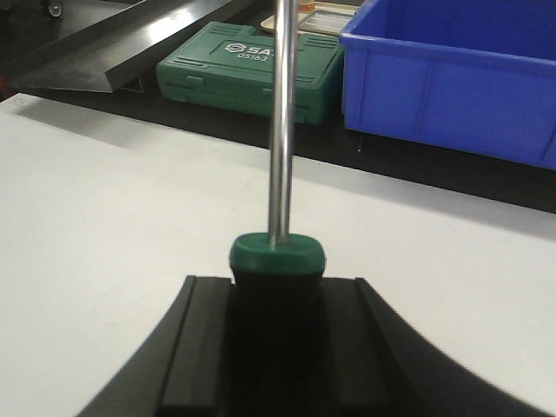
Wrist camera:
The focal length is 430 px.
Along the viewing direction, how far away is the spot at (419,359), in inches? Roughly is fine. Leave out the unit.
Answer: 3
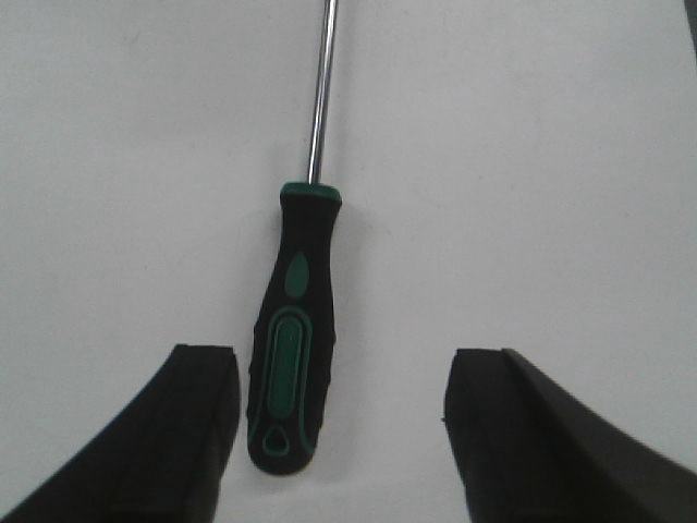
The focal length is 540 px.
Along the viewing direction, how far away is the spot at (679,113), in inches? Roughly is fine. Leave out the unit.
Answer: 9
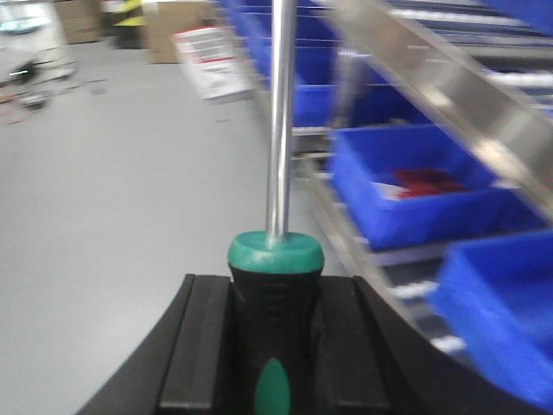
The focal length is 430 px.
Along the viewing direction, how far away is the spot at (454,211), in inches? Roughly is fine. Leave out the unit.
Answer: 42
